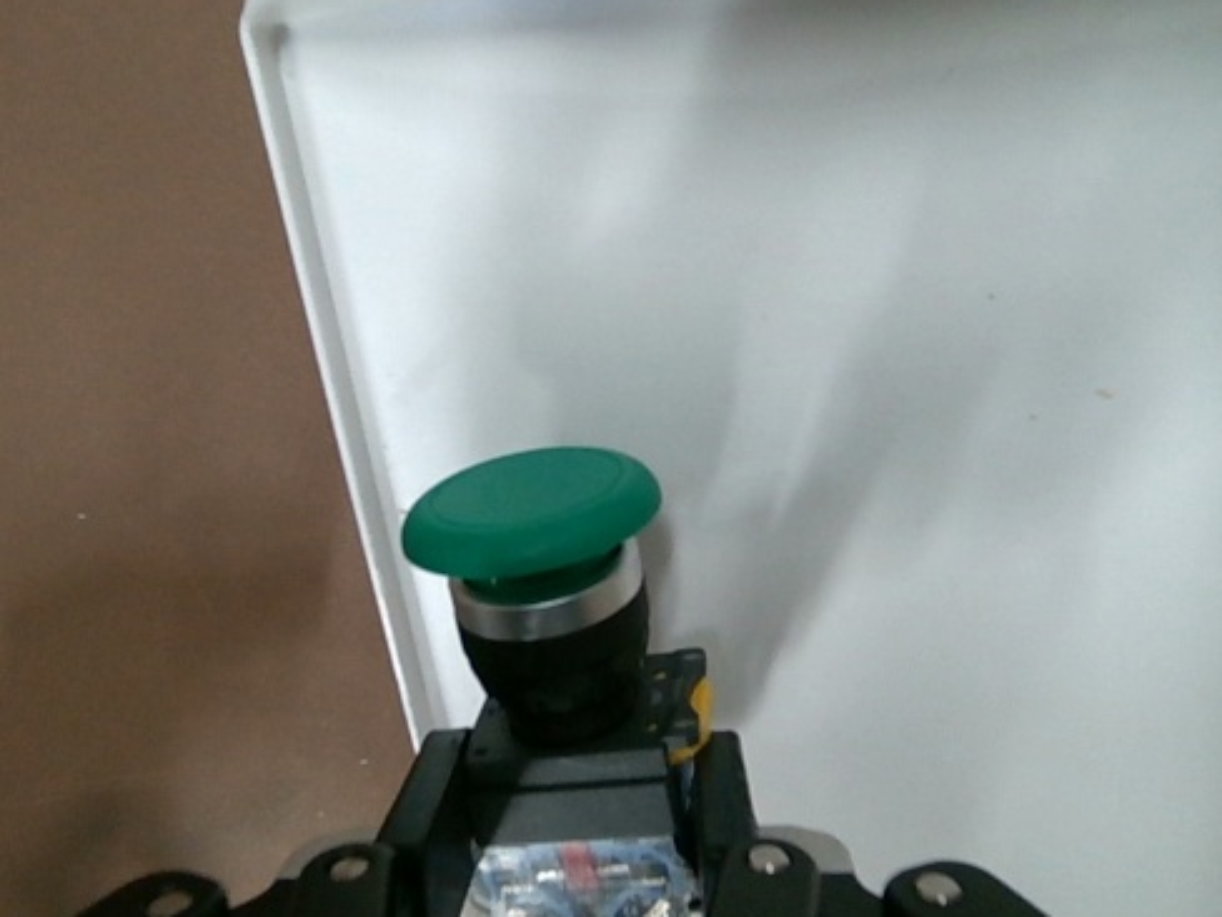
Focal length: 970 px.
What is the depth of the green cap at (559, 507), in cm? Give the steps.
Physical size: about 4.1 cm
Endpoints: (401, 535), (661, 490)
Apparent size = sqrt((661 - 401)^2 + (535 - 490)^2) = 264 px
Distance = focal length * physical size / apparent size = 970 * 4.1 / 264 = 15.1 cm
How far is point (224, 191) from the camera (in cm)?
24.3
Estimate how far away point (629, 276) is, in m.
0.22
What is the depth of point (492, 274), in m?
0.22
